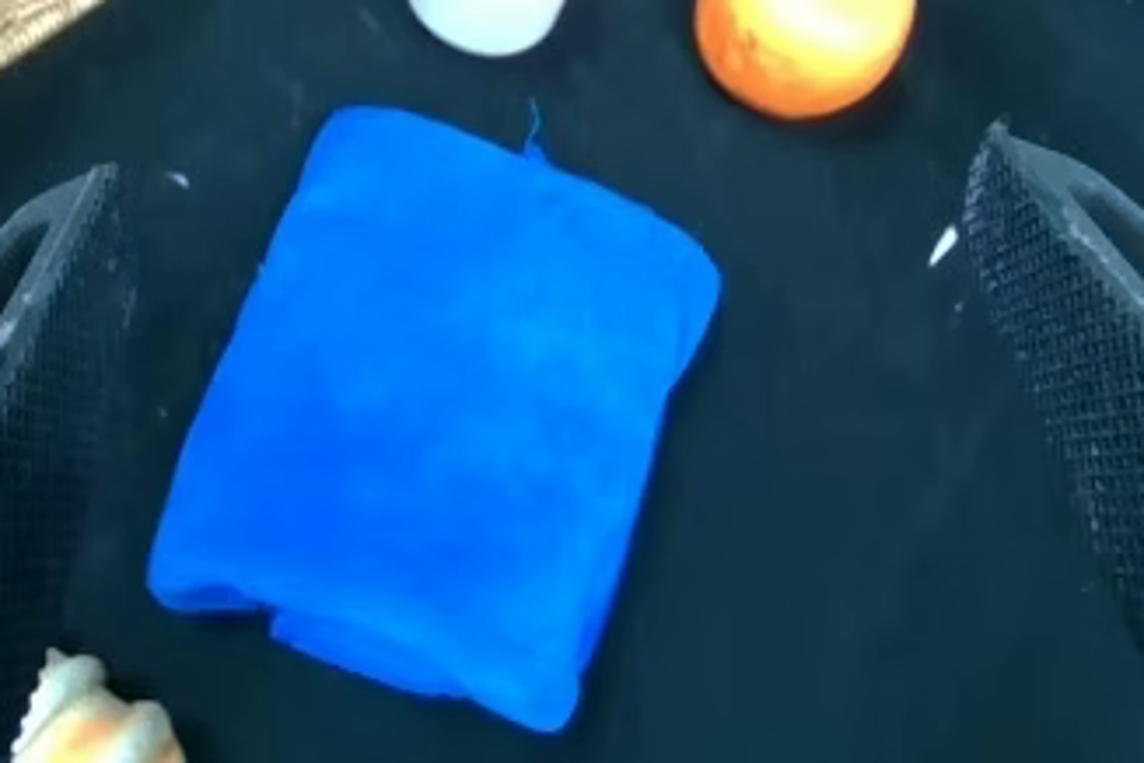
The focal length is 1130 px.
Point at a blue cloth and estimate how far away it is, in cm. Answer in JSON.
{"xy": [414, 470], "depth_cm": 27.4}
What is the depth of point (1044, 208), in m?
0.110
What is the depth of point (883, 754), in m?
0.302
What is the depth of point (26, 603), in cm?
9.1
